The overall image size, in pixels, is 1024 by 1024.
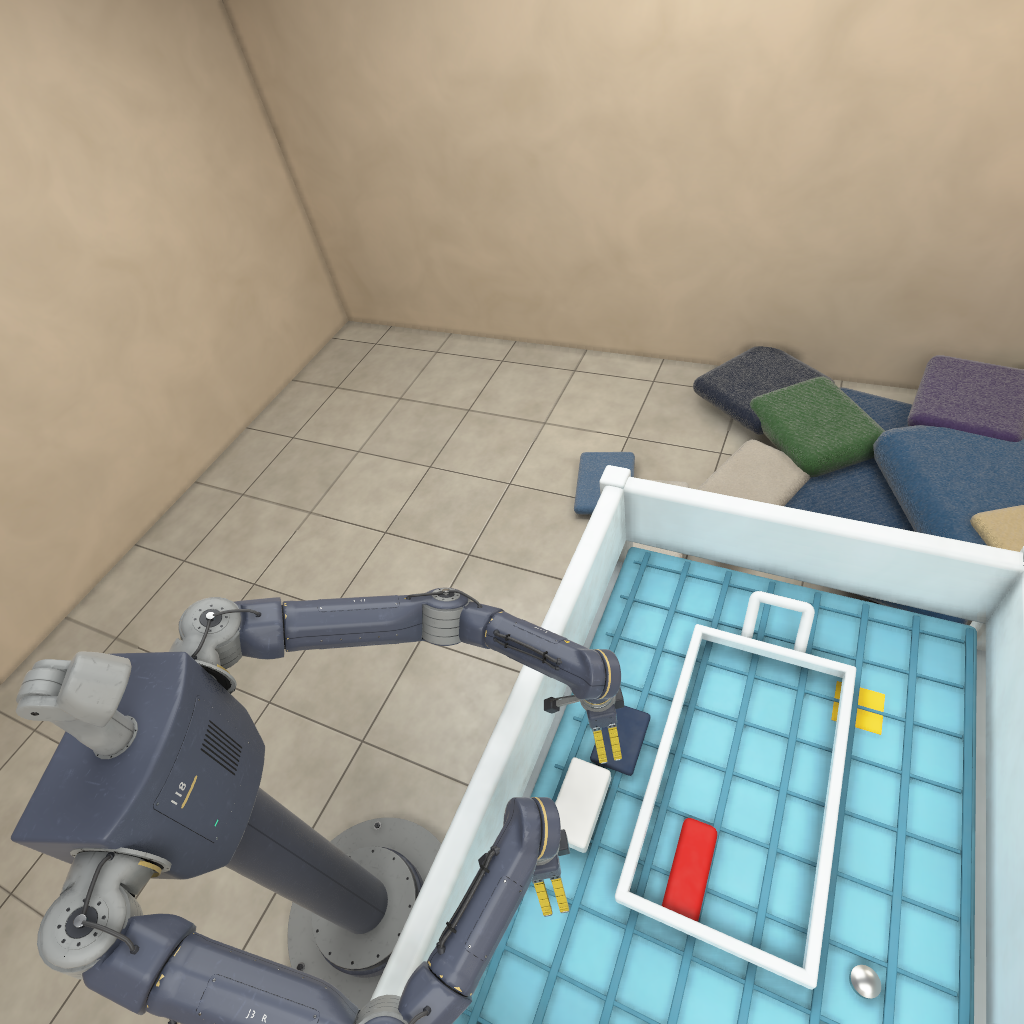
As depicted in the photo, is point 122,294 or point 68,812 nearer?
point 68,812

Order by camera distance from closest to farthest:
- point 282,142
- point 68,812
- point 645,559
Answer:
point 68,812
point 645,559
point 282,142

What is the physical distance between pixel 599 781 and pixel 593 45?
2.74 m

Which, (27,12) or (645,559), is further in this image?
(27,12)

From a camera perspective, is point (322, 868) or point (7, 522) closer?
point (322, 868)

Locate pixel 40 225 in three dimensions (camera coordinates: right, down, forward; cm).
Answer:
(-188.8, -114.7, 262.6)

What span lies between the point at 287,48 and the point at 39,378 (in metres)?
1.95

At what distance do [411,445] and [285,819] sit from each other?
2.31m

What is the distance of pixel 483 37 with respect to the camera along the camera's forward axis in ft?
9.11

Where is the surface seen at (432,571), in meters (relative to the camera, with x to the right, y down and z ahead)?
(-0.350, 0.262, 2.890)

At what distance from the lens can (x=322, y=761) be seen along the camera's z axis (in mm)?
2391

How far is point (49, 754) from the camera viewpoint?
2593 mm

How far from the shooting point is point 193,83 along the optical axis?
3.08m

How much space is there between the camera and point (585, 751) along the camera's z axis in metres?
1.50

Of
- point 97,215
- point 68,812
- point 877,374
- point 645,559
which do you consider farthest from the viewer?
point 877,374

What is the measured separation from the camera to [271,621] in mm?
1227

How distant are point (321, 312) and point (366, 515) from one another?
170.0cm

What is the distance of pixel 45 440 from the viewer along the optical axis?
2815 millimetres

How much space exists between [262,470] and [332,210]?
61.76 inches

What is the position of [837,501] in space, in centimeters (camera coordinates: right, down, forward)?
(132.9, -4.3, 267.7)

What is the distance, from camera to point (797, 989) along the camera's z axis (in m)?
1.16

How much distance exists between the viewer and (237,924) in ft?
6.82

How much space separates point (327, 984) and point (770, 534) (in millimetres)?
1297
